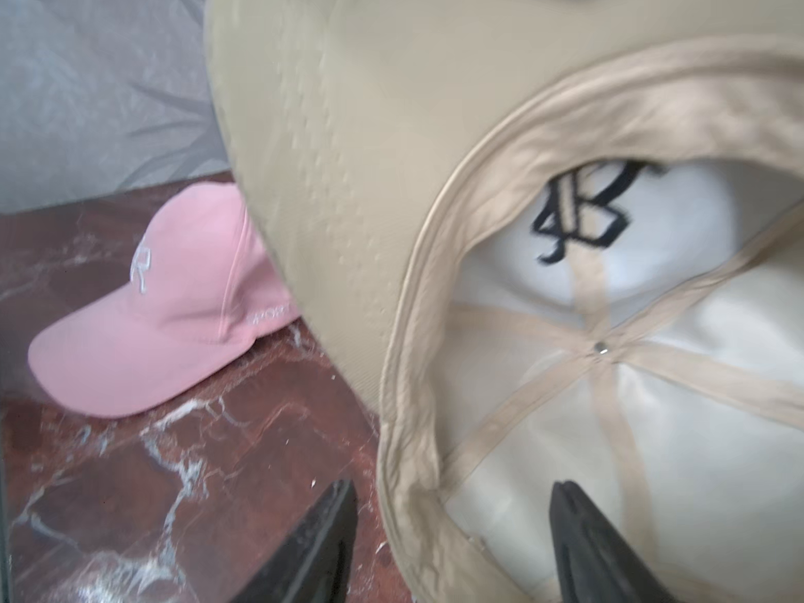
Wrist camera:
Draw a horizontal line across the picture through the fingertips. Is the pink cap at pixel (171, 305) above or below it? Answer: above
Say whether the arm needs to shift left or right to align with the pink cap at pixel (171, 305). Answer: left
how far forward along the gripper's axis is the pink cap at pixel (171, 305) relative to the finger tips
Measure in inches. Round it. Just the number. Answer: 9
